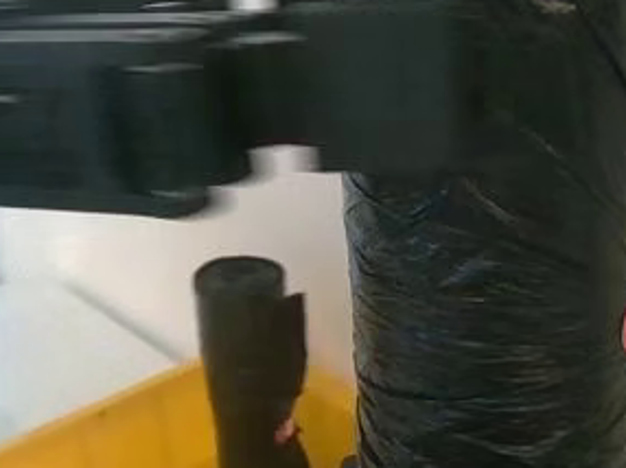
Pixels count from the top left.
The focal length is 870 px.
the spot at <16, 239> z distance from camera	85.5cm
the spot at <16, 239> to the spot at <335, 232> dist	46.4cm
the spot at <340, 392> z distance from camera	49.5cm
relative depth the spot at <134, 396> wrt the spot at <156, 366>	-15.6cm
